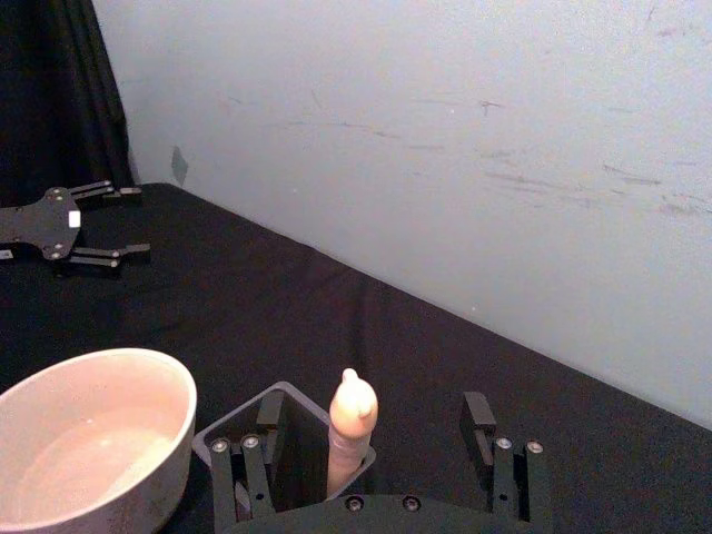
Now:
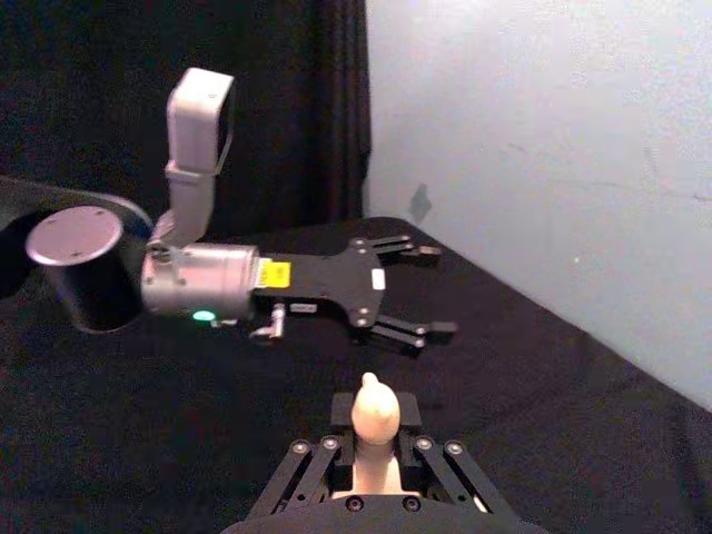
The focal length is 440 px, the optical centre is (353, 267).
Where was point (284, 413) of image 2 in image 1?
[17, 364]
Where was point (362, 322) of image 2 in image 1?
[55, 255]
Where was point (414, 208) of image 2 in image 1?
[175, 171]
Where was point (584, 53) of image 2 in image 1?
[257, 12]
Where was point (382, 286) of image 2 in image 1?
[77, 224]
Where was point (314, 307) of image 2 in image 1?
[9, 252]
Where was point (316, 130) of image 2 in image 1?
[56, 101]
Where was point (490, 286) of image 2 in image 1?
[239, 226]
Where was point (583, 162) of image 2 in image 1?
[278, 105]
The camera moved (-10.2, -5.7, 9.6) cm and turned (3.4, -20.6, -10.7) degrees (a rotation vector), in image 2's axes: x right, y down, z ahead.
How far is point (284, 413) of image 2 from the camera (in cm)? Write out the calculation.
Same point in image 1: (17, 364)
Lens distortion: small
With the camera's turn undone = (17, 364) rotated by (-3.4, 20.6, 10.7) degrees = (206, 332)
Parallax in y = 332 - 413 = -81 px
Pixels from centre = 332 - 267 = 65 px
Depth = (focal length × move down - pixels from centre × move ahead) / parallax = (440 × (-5.7) - 65 × 9.6) / (-81) = (-2508 - 624) / (-81) = -3132 / (-81) = 38.7 cm
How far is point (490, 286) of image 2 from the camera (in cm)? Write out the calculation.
Same point in image 1: (239, 226)
Lens distortion: small
With the camera's turn undone = (239, 226) rotated by (-3.4, 20.6, 10.7) degrees = (406, 248)
Parallax in x = 406 - 490 = -84 px
Pixels from centre = 406 - 353 = 53 px
Depth = (focal length × move right - pixels from centre × move ahead) / parallax = (440 × (-10.2) - 53 × 9.6) / (-84) = (-4488 - 508.8) / (-84) = -4996.8 / (-84) = 59.5 cm
